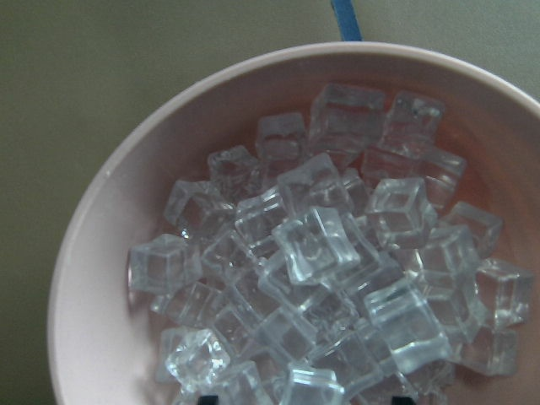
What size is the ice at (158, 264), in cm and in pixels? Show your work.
Physical span ≈ 3.0 cm
Edges: (129, 264), (200, 264)
Apparent span = 200 - 129 = 71 px
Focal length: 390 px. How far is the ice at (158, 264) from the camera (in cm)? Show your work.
Distance from the camera = focal length * physical span / apparent span = 390 * 3.0 / 71 = 16.5 cm
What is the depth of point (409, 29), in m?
0.211
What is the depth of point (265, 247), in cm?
17.3
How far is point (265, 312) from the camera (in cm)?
17.3
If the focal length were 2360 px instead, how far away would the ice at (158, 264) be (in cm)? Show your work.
Distance from the camera = focal length * physical span / apparent span = 2360 * 3.0 / 71 = 99.7 cm
